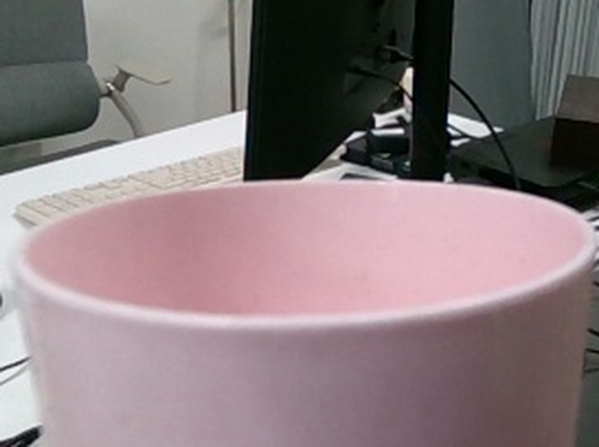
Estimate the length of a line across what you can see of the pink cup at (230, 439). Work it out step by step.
Real span ≈ 5.7 cm
Endpoints: (44, 439), (573, 439)
Span in pixels = 573 − 44 = 529 px
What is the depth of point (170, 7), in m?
2.534
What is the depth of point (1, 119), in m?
1.944
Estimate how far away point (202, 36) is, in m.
2.653
